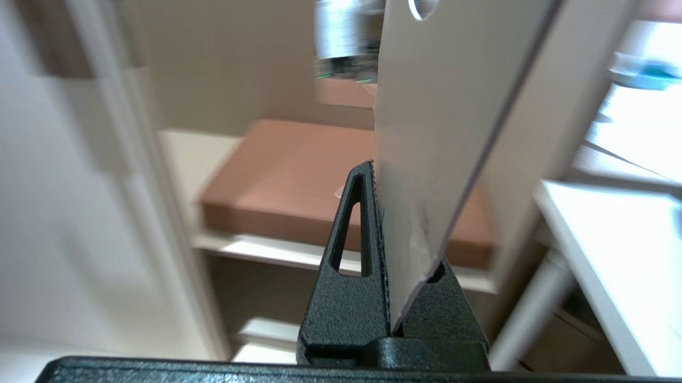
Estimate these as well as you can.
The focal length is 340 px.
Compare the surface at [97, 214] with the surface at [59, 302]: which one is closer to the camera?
The surface at [97, 214].
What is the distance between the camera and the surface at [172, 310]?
Roughly 797 millimeters.
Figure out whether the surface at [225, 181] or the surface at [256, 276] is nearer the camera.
The surface at [225, 181].
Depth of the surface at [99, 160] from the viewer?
Roughly 550 millimeters.
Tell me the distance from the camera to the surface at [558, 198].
Roughly 518 millimeters.
